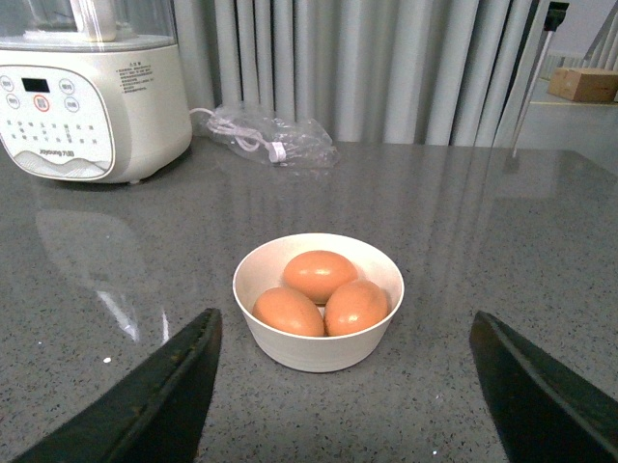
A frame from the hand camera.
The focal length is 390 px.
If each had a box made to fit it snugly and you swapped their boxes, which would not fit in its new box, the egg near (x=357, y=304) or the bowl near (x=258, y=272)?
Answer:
the bowl
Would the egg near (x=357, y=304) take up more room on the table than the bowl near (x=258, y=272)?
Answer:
no
